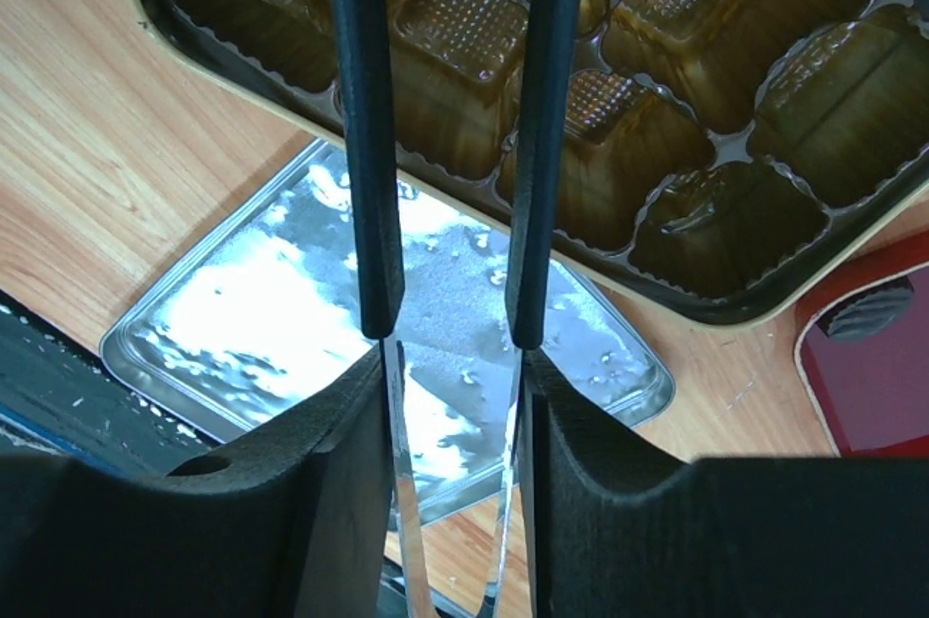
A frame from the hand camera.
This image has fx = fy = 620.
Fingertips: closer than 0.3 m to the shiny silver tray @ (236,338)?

yes

